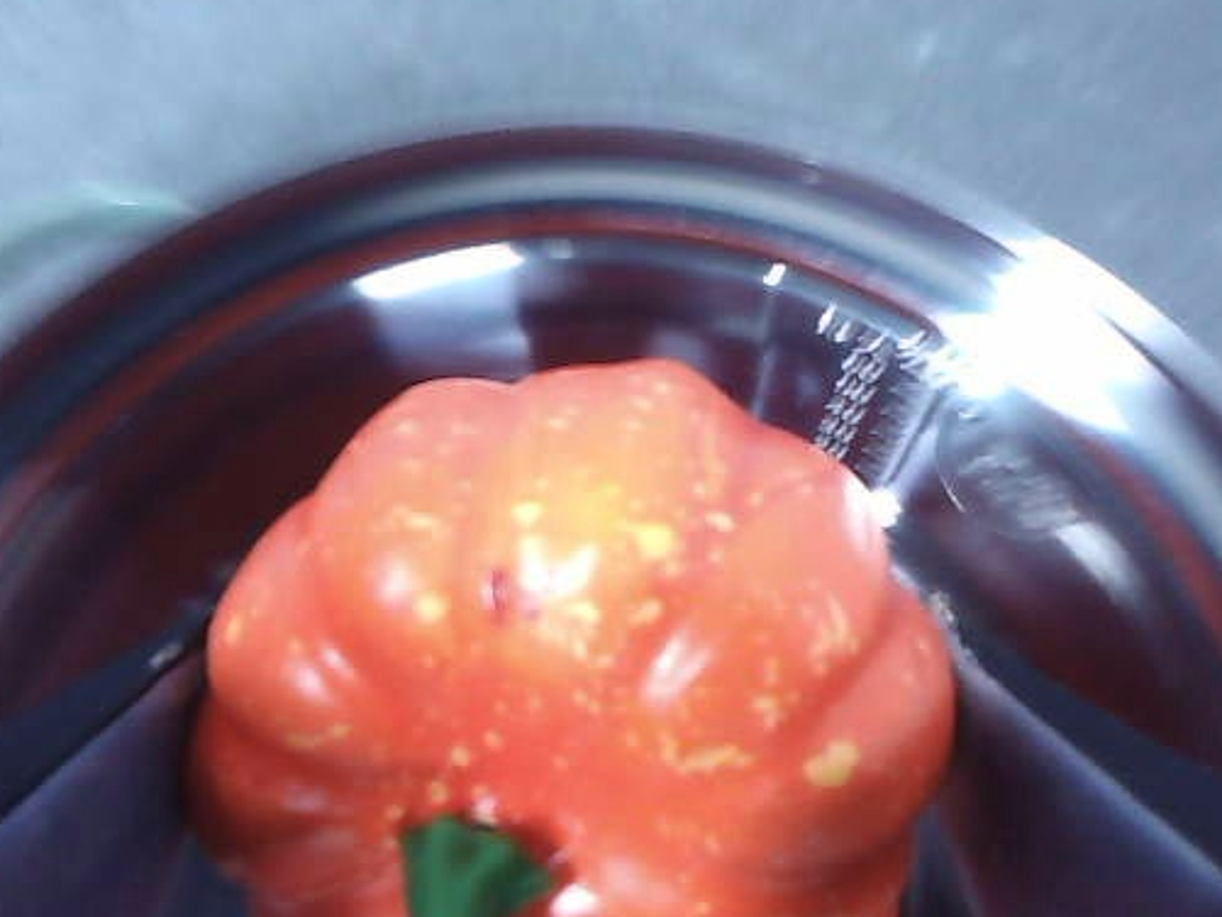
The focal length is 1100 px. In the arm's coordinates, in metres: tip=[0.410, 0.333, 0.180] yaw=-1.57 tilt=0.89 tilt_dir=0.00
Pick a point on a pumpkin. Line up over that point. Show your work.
Pumpkin: at (586, 676)
Going straight down, the gripper lands at: (567, 643)
Offset right in the image ≈ 0.002 m
Offset up in the image ≈ -0.016 m
Image right, in the arm's axes = (cos(yaw), sin(yaw)) = (cos(-1.57), sin(-1.57)) = (0.001, -1.000)
Image up, in the arm's axes = (-sin(yaw), cos(yaw)) = (1.000, 0.001)
Move = offset right × image right + offset up × image up = 0.002 × (0.001, -1.000) + (-0.016) × (1.000, 0.001) = (-0.016, -0.002) m
Goal = tip + move = (0.410, 0.333) + (-0.016, -0.002) = (0.394, 0.331) m
Distance to move = √((-0.016)² + (-0.002)²) = 0.016 m
Lined up to begin with (within 0.02 m)? 0.016 < 0.02, so yes
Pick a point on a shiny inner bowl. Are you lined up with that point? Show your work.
Shiny inner bowl: at (1086, 508)
Going straight down, the gripper lands at: (567, 643)
Offset right in the image ≈ 0.088 m
Offset up in the image ≈ 0.038 m
Image right, in the arm's axes = (cos(yaw), sin(yaw)) = (cos(-1.57), sin(-1.57)) = (0.001, -1.000)
Image up, in the arm's axes = (-sin(yaw), cos(yaw)) = (1.000, 0.001)
Move = offset right × image right + offset up × image up = 0.088 × (0.001, -1.000) + 0.038 × (1.000, 0.001) = (0.038, -0.088) m
Goal = tip + move = (0.410, 0.333) + (0.038, -0.088) = (0.448, 0.245) m
Distance to move = √(0.038² + (-0.088)²) = 0.096 m
Lined up (within 0.02 m)? 0.096 ≥ 0.02, so no
